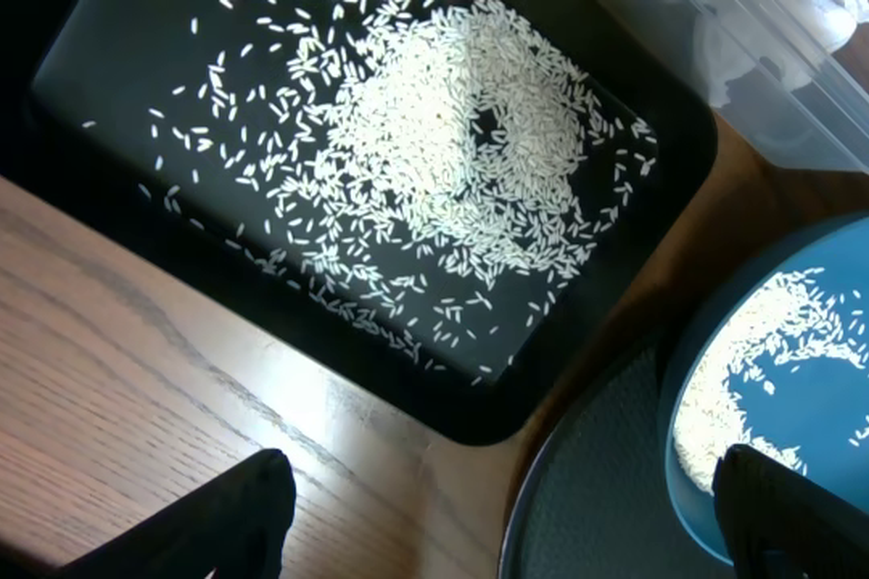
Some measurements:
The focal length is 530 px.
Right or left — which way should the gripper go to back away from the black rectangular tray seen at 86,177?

right

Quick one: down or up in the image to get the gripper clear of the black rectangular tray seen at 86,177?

down

